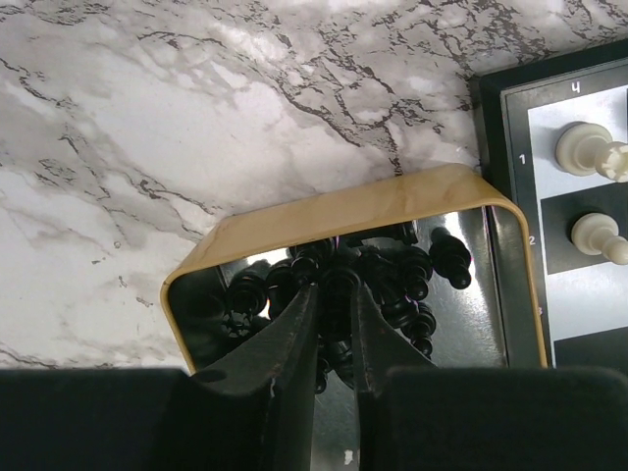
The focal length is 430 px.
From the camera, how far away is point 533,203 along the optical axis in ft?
0.483

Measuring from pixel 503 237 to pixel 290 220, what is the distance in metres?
0.077

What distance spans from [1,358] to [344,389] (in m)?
0.166

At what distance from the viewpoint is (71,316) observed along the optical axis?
0.205 metres

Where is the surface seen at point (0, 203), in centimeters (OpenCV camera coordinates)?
(-12.9, -1.3, 18.8)

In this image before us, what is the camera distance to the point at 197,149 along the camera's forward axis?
6.73 inches

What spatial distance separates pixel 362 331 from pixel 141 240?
123mm

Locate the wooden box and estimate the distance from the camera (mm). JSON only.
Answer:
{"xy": [348, 208], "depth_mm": 142}

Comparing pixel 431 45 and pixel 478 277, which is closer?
pixel 431 45

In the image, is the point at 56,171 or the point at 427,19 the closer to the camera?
the point at 427,19

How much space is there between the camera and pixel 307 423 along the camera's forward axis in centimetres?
9.5

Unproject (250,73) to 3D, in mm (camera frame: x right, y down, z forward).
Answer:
(-23, -59, 159)

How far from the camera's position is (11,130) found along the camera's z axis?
0.579ft

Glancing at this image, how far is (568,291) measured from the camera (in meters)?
0.158

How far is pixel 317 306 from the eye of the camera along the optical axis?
13.0 centimetres

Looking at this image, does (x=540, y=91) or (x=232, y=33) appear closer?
(x=540, y=91)

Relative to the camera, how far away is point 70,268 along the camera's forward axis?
19.6cm

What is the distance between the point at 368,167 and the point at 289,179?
0.103 feet
